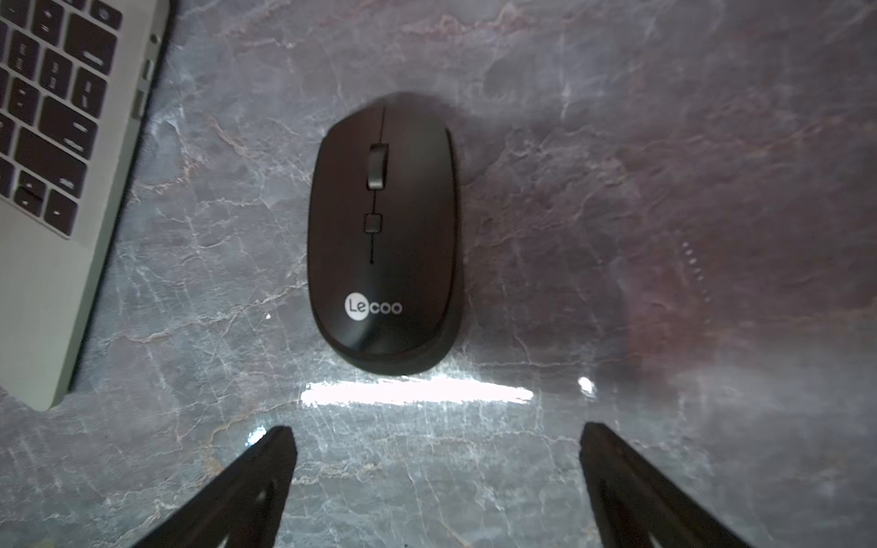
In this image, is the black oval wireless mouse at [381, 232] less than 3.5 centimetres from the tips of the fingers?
no

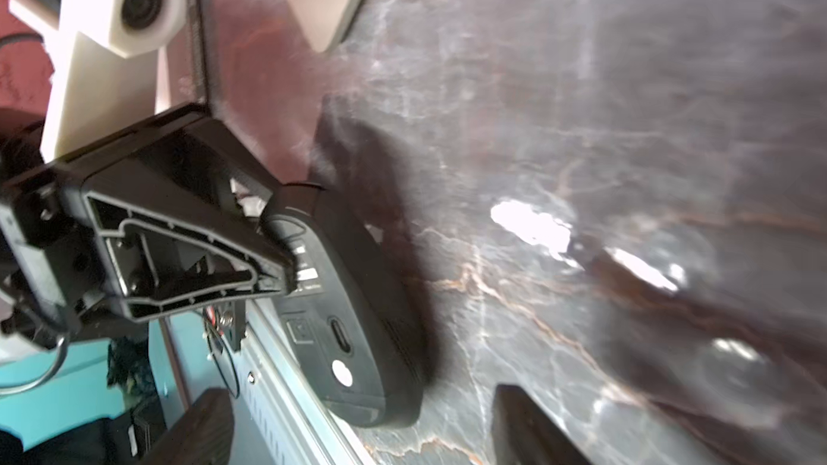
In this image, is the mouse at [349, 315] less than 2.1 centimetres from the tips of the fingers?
no

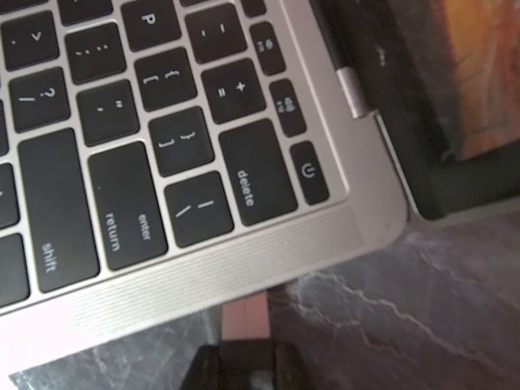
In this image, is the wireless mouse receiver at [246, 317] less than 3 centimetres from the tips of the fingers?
yes

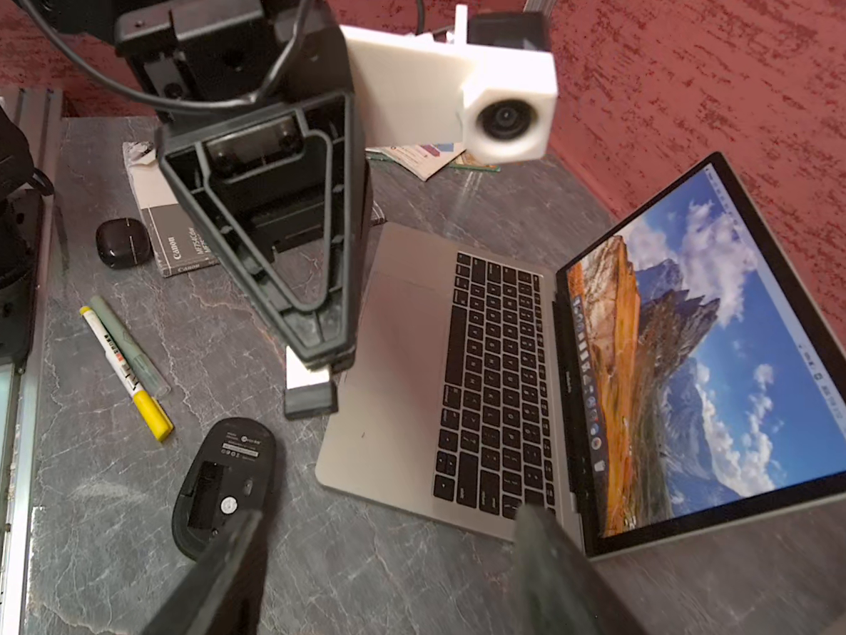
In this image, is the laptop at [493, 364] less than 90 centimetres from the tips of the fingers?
yes

